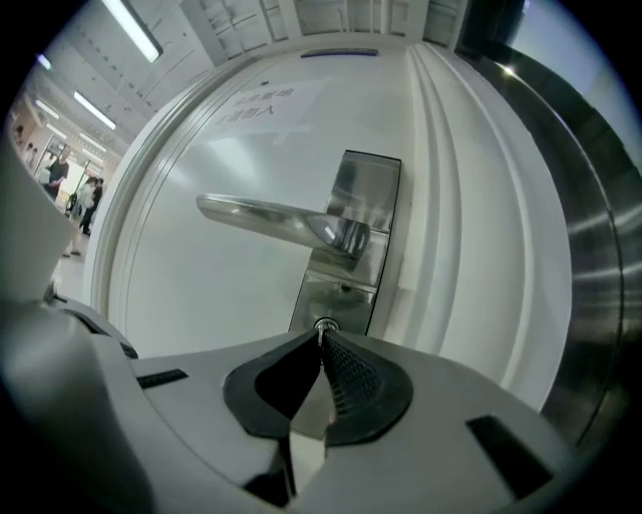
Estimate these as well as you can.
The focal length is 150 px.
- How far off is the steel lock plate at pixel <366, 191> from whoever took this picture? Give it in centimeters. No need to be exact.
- 15 centimeters
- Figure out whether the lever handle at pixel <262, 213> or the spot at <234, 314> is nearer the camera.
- the lever handle at pixel <262, 213>
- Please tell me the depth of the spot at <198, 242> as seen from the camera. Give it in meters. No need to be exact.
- 0.18 meters
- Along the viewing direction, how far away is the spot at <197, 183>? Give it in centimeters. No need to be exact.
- 21 centimeters
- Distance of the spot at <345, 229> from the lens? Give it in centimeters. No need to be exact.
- 8 centimeters
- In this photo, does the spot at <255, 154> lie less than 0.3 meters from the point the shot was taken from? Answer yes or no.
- yes
